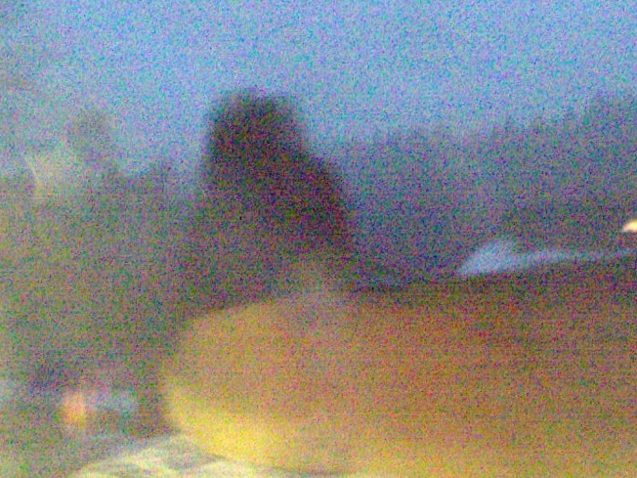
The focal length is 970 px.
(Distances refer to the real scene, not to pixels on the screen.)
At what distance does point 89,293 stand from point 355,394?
5116 centimetres

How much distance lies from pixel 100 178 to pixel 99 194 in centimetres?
279

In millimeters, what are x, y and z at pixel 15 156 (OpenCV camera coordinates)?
(-10398, -2699, 34995)

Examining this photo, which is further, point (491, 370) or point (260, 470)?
point (260, 470)

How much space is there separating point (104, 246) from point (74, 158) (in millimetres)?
11916

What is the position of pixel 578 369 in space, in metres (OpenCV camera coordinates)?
(2.02, 0.98, 7.35)

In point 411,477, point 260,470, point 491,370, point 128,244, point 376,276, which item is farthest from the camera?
point 128,244

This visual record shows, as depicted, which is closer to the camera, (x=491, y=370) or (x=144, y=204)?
(x=491, y=370)

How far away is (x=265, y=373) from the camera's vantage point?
10161 millimetres

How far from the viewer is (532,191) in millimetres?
7829

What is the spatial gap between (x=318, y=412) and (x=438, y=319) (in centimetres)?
177

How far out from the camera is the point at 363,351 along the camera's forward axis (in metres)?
9.00

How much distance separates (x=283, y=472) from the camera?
9.80m

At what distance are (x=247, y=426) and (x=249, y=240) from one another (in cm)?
845

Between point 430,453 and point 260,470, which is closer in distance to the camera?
point 430,453

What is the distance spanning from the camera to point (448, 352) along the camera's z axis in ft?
27.2

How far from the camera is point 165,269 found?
63.6 m

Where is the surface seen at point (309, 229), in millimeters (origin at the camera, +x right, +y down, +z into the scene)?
(-161, -168, 19538)

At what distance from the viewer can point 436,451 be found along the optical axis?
328 inches

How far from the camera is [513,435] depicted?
778 centimetres

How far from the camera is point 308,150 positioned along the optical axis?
21.0m

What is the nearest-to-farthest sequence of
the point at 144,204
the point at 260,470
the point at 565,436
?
the point at 565,436
the point at 260,470
the point at 144,204

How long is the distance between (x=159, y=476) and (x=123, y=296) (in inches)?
2147
